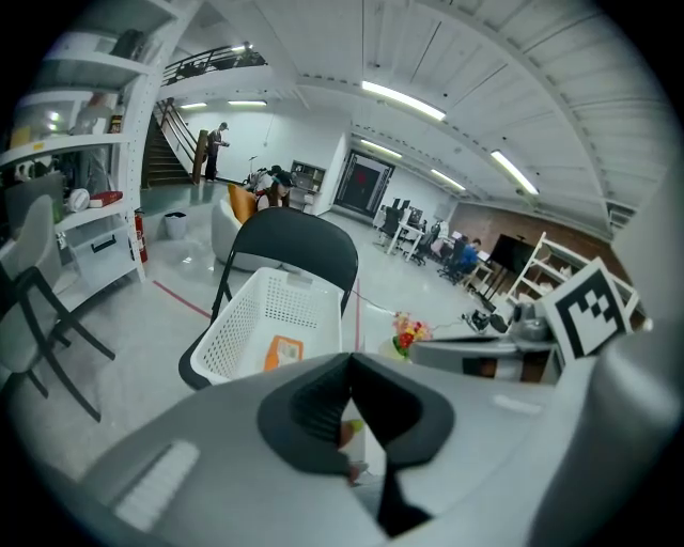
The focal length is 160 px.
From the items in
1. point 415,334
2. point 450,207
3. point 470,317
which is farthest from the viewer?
point 450,207

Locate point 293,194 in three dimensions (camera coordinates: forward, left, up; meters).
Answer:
(3.677, 1.341, 1.942)

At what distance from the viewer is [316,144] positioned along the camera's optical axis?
10.746 ft

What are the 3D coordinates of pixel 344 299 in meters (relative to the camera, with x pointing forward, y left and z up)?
(0.531, 0.009, -0.090)

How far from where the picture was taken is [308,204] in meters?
3.633

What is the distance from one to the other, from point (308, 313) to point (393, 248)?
3.876 meters

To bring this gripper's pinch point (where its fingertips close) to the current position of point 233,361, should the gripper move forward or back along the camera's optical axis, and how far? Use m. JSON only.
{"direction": "forward", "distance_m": 0.221}

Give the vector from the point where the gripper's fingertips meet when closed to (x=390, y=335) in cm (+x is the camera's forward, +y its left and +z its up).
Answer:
(119.4, -36.3, -49.0)

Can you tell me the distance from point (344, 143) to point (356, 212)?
226.4 centimetres

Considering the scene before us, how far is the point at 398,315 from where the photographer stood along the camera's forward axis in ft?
1.836

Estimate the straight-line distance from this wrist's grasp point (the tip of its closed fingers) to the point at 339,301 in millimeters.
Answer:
339

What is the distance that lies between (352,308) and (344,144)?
4.620 m

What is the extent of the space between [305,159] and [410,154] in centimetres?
293.7

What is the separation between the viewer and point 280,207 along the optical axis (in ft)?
1.678

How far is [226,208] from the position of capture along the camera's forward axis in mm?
1098

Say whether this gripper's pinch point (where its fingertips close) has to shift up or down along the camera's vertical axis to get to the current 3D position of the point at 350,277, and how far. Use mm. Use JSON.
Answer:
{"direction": "up", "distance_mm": 39}

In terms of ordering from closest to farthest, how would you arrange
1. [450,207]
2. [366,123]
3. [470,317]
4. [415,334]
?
[415,334] → [470,317] → [366,123] → [450,207]

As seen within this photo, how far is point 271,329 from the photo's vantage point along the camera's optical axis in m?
0.512

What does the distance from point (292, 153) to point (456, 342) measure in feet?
15.254

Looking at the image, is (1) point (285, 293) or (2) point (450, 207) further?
(2) point (450, 207)

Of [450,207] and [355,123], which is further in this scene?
[450,207]

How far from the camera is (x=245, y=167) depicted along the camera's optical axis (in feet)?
11.170

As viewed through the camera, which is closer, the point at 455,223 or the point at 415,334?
the point at 415,334

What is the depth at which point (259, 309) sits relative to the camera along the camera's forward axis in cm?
49.9

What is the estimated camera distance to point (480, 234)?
405.6 cm

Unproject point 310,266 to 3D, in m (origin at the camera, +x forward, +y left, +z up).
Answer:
(0.532, 0.123, 0.021)

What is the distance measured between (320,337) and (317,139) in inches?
174.59
